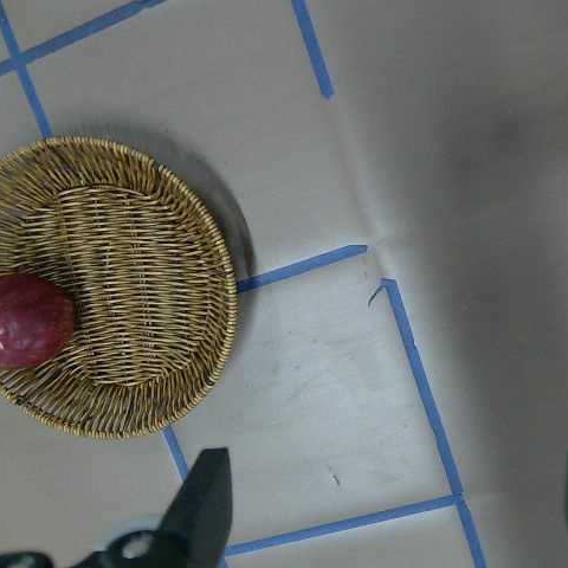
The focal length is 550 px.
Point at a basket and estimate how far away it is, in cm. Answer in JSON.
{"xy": [126, 271], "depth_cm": 47.2}
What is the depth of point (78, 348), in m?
0.489
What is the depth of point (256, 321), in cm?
47.9
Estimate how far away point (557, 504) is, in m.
0.482
